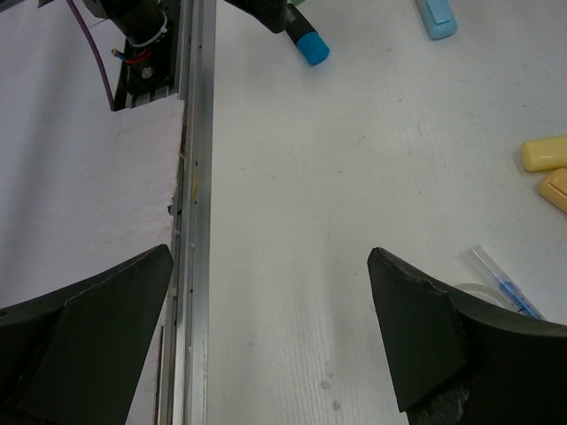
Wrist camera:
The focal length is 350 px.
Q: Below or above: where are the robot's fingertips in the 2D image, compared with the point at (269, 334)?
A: above
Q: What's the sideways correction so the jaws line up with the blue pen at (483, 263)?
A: 0.150 m right
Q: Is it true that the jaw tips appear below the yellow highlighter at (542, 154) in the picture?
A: yes
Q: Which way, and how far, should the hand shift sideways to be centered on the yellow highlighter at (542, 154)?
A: 0.192 m right
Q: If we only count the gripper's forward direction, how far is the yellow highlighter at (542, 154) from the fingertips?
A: 0.111 m
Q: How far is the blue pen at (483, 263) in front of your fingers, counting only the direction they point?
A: 0.051 m
